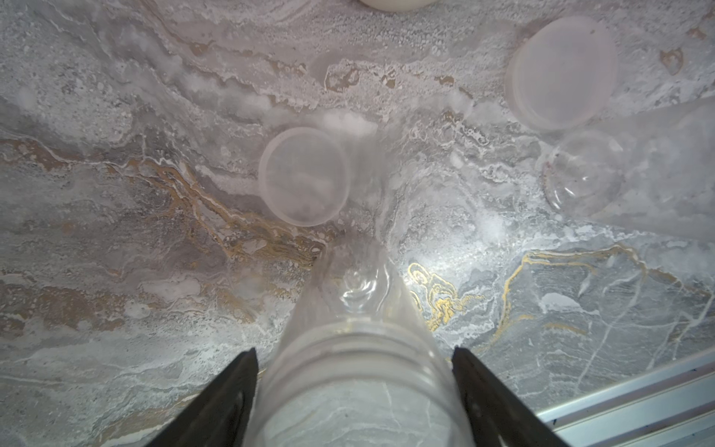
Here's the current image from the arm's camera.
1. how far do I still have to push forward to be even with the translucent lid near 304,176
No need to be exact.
4 in
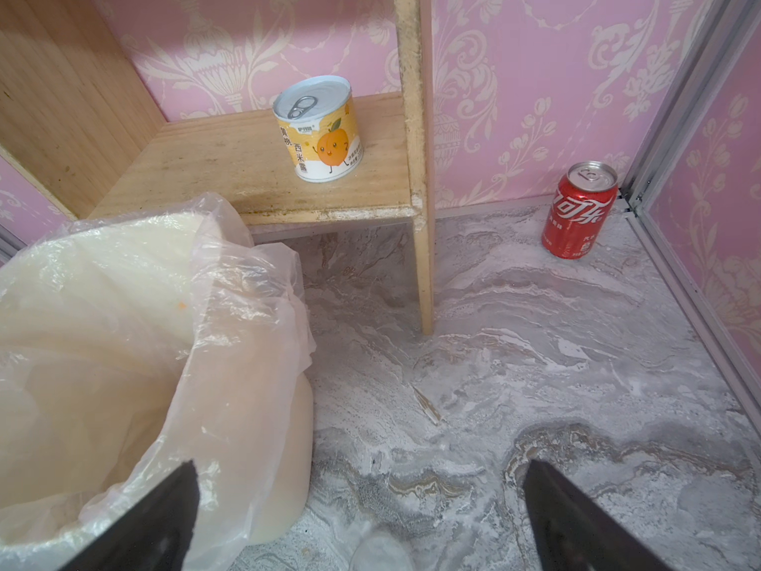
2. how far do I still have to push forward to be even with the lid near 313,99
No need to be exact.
11 in
